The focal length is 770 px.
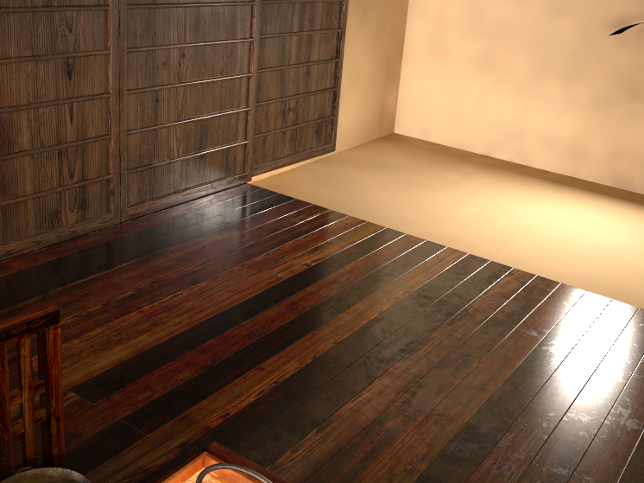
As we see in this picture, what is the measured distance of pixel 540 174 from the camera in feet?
17.0

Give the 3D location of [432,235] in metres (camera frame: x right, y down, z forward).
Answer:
(0.58, -0.03, 4.03)

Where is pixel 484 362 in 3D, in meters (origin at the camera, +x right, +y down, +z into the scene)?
(0.59, 0.44, 2.78)

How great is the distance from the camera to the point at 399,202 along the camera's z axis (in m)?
4.46

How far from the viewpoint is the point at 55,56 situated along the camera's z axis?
10.4 ft

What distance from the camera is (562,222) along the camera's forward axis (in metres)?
4.34

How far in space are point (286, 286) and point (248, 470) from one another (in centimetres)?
183

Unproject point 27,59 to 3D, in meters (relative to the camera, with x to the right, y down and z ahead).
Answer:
(-1.16, -0.72, 3.07)

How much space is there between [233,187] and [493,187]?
1.66 m

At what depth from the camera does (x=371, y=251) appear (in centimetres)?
365

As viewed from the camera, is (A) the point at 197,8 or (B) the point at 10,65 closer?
(B) the point at 10,65

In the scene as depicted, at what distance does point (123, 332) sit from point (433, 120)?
3482mm

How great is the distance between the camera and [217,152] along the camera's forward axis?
165 inches

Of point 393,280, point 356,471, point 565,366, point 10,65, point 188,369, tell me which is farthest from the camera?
point 393,280

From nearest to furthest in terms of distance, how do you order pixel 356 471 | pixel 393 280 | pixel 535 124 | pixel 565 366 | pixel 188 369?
pixel 356 471 → pixel 188 369 → pixel 565 366 → pixel 393 280 → pixel 535 124

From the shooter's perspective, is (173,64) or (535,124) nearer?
(173,64)

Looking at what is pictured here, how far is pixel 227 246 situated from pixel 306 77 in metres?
1.59

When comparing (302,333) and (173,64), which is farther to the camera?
(173,64)

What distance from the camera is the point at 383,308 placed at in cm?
311

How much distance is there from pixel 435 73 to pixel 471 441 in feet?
12.2

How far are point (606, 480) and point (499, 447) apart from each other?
316 mm

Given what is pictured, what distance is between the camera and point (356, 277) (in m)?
3.36

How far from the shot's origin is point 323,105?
16.3 ft
